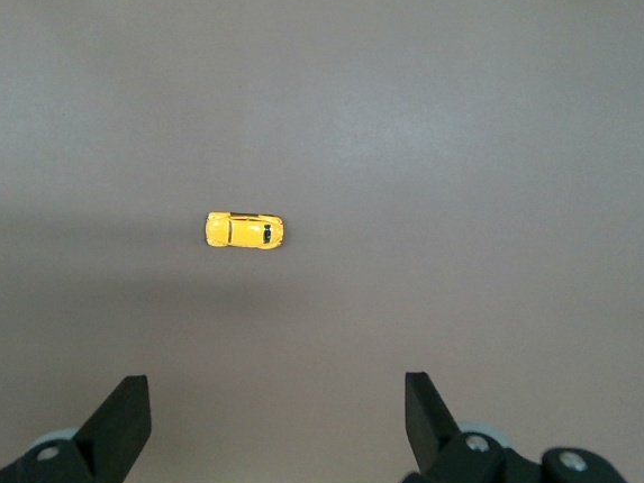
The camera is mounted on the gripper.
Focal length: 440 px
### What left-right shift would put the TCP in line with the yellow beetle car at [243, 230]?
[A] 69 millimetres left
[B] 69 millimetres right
[A]

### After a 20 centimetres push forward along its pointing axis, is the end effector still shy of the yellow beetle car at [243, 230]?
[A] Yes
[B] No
[A]

